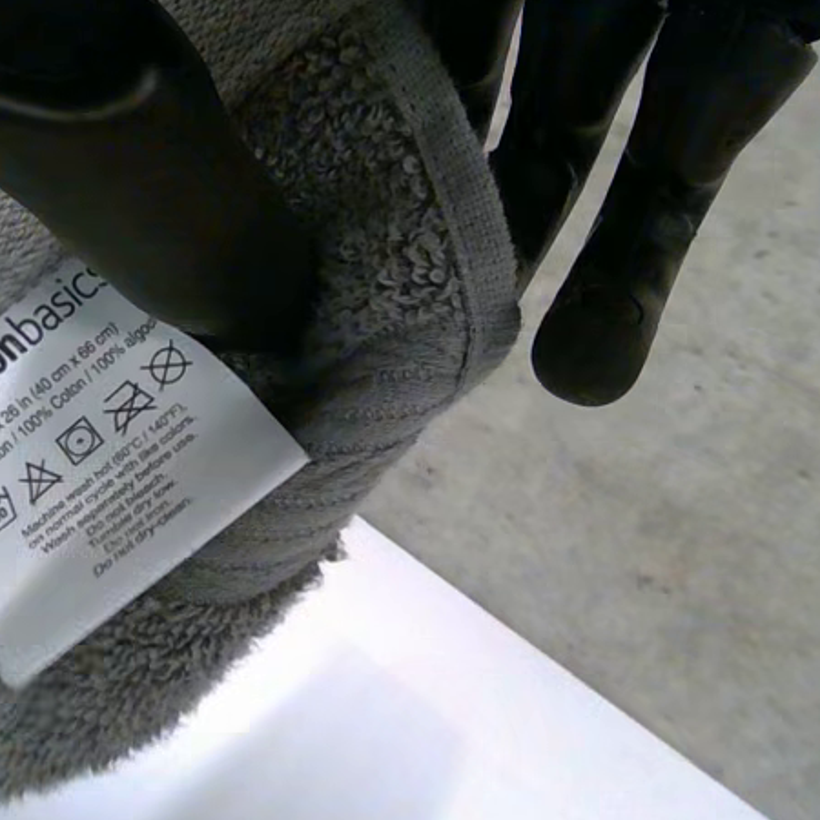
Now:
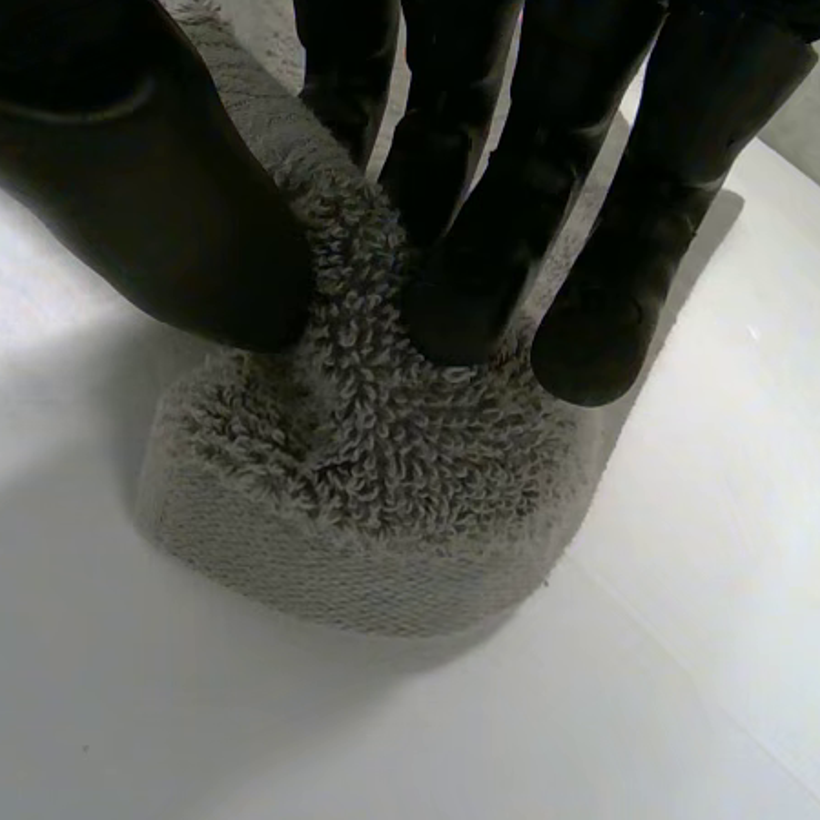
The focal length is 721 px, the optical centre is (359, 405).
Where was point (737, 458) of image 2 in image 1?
out of view
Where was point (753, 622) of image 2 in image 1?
out of view
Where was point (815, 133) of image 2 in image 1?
[513, 596]
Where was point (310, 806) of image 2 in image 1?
out of view
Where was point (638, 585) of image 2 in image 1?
out of view
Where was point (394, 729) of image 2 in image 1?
out of view
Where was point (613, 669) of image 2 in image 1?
out of view
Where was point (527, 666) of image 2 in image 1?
out of view
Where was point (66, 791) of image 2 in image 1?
out of view
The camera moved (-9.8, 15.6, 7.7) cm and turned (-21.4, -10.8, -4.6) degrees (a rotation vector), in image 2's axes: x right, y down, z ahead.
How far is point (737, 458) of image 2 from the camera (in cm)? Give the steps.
In image 1: out of view, so can't triangulate
Estimated depth ≈ 21.9 cm
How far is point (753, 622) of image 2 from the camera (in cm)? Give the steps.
In image 1: out of view, so can't triangulate
Estimated depth ≈ 17.5 cm
